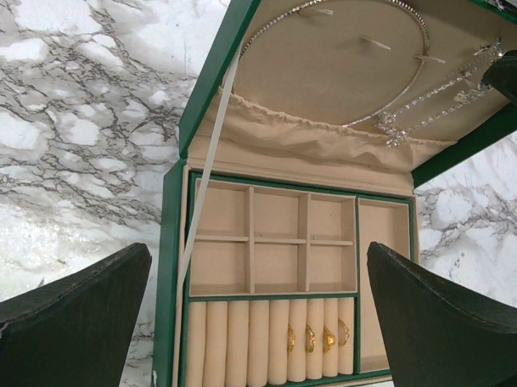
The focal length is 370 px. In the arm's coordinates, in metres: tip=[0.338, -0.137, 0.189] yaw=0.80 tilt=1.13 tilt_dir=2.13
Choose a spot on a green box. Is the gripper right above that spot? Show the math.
Green box: at (171, 251)
Where the gripper would land: (190, 262)
Offset right in the picture ≈ -0.008 m
Offset up in the picture ≈ 0.007 m
Picture right, in the arm's axes = (cos(yaw), sin(yaw)) = (cos(0.80), sin(0.80)) = (0.697, 0.717)
Picture up, in the arm's axes = (-sin(yaw), cos(yaw)) = (-0.717, 0.697)
Move = offset right * picture right + offset up * picture up = -0.008 * (0.697, 0.717) + 0.007 * (-0.717, 0.697) = (-0.011, -0.001) m
Target = tip + move = (0.338, -0.137) + (-0.011, -0.001) = (0.327, -0.138) m
Length of the move = sqrt((-0.011)^2 + (-0.001)^2) = 0.011 m
Lined up (within 0.02 m)? 0.011 < 0.02, so yes
